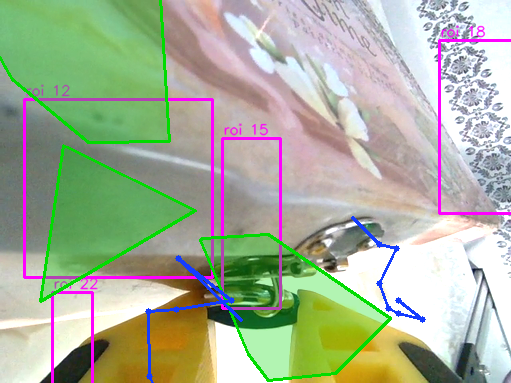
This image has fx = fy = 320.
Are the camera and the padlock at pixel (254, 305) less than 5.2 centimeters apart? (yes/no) No
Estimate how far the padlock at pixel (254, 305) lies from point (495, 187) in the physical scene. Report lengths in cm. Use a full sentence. The distance from point (495, 187) to the padlock at pixel (254, 305) is 64.2 centimeters.
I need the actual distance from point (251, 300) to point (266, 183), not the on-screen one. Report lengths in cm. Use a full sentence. As the crow flies, point (251, 300) to point (266, 183) is 4.3 centimeters.
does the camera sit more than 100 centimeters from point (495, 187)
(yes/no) No
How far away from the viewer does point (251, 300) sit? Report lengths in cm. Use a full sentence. The range from the camera to point (251, 300) is 7.6 centimeters.
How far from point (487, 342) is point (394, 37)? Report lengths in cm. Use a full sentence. The direct distance between point (394, 37) and point (487, 342) works out to 56.4 centimeters.
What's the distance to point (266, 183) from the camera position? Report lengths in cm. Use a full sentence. The image puts point (266, 183) at a depth of 4.2 centimeters.
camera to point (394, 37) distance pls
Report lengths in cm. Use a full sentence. The camera is separated from point (394, 37) by 59.6 centimeters.
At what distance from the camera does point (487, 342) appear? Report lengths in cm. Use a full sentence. The z-distance from the camera to point (487, 342) is 51.5 centimeters.
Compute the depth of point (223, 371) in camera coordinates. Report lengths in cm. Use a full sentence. Point (223, 371) appears at a camera distance of 16.5 centimeters.
